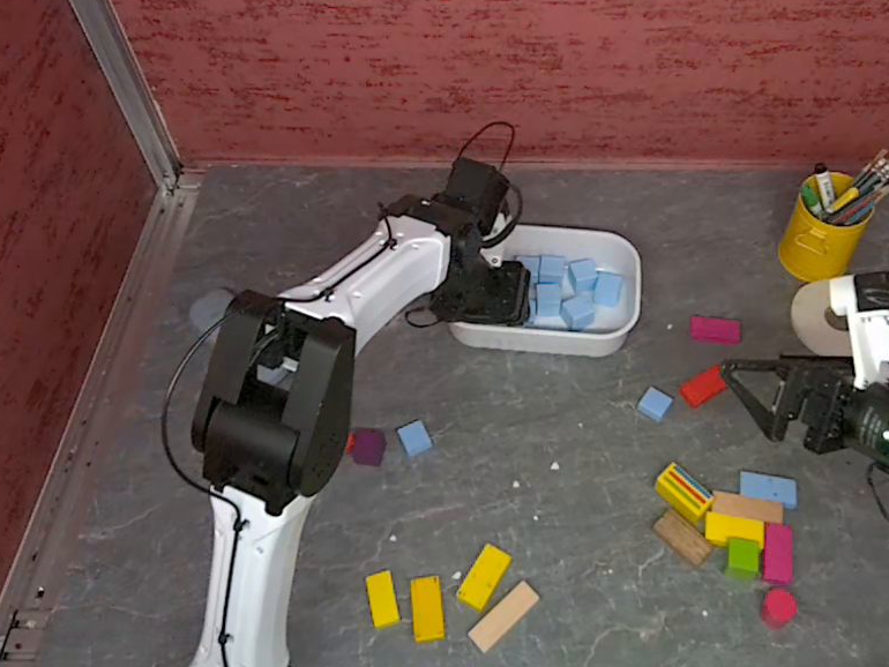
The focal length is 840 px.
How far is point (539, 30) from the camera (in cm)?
106.7
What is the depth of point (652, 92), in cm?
114.6
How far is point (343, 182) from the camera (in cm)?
121.5
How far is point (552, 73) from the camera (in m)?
1.118
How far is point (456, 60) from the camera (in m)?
1.103
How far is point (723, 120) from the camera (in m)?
1.191
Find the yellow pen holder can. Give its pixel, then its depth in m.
(830, 217), 1.050 m
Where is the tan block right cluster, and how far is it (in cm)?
(746, 509), 90.3 cm
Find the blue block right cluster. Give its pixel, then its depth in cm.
(754, 486), 92.3 cm
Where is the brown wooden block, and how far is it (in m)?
(675, 529), 0.884 m
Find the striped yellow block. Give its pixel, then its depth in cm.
(675, 484), 90.2 cm
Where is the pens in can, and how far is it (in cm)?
(841, 200), 102.6 cm
